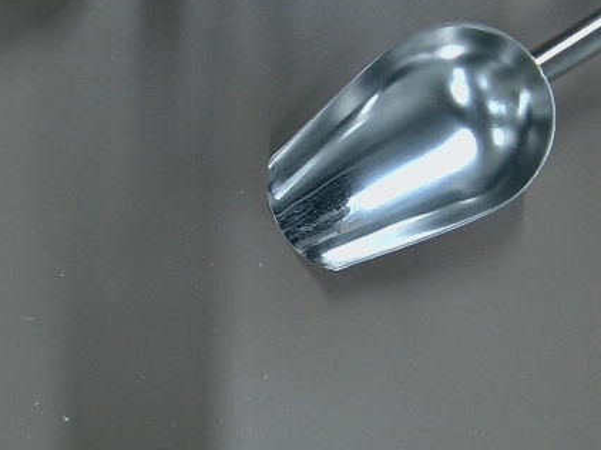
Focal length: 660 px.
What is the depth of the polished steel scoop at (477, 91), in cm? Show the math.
Real size: about 9.3 cm
Opposite edges: (450, 24), (520, 194)
Size in pixels = sqrt((520 - 450)^2 + (194 - 24)^2) = 184 px
Depth = focal length * real size / size in pixels = 660 * 9.3 / 184 = 33.4 cm
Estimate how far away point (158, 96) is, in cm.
38.0
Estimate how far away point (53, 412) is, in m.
0.383
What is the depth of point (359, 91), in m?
0.338
